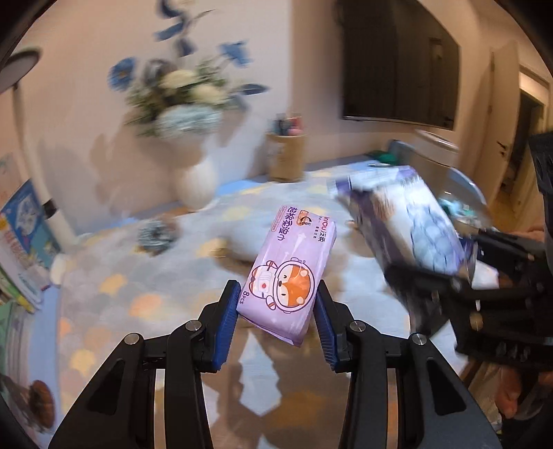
Depth comparison of the wooden pen holder at x=287, y=159 and the small purple wipes pack at x=289, y=273: the farther is the wooden pen holder.
From the camera's viewpoint, the farther of the patterned table mat at x=145, y=287 and the spot at x=248, y=373 is the patterned table mat at x=145, y=287.
In this image, the depth of the blue-and-white scrunchie at x=156, y=235 is roughly 0.31m.
The spot at x=144, y=337 has a depth from the camera of 0.21m.
